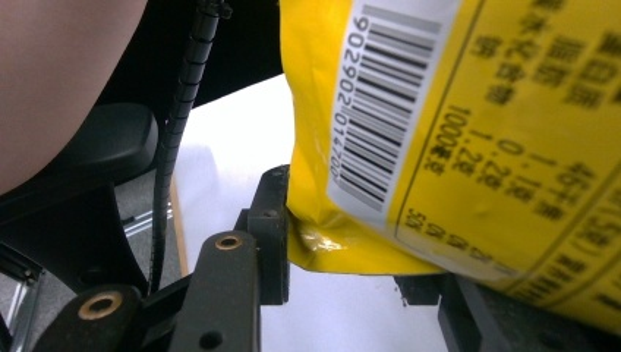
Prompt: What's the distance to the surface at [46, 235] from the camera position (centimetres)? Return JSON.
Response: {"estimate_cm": 23.5}

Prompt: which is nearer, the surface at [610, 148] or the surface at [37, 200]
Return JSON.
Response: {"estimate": "surface at [610, 148]"}

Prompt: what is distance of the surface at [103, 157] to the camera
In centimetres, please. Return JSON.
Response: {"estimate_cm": 21.3}

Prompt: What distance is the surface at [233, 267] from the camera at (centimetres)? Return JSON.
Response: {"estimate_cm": 6.4}

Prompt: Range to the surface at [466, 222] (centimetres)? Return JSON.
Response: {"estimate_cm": 6.3}

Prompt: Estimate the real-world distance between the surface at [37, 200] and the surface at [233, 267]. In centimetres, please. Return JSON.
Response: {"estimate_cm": 21.8}

